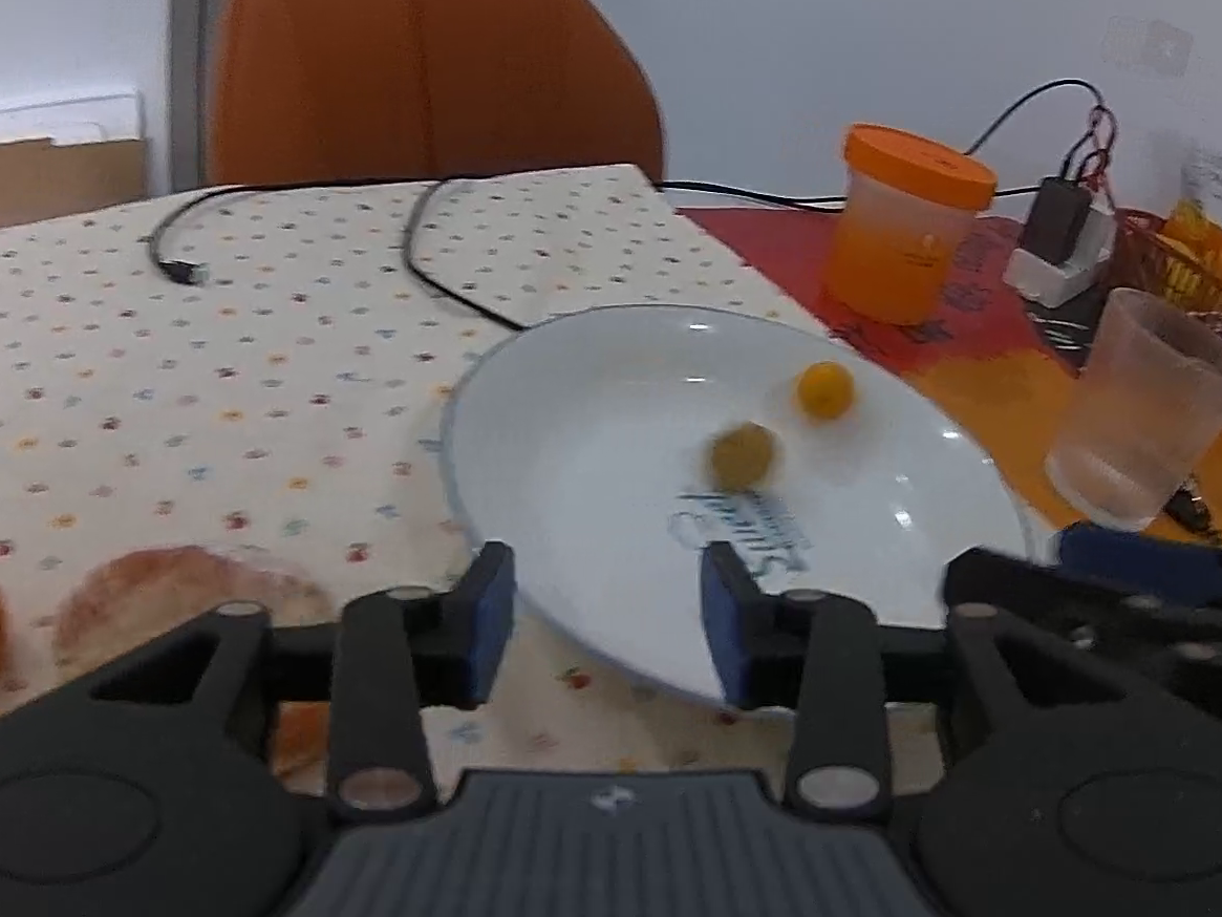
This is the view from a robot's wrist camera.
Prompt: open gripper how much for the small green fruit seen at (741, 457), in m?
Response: Close to 0.028 m.

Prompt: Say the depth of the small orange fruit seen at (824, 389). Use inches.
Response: Depth: 12.7 in.

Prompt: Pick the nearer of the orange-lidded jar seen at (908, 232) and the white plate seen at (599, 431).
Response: That would be the white plate.

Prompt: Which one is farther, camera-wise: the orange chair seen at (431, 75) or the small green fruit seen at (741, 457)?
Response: The orange chair, it's more distant.

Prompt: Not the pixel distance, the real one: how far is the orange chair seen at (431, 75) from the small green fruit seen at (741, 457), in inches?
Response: Roughly 20.8 in.

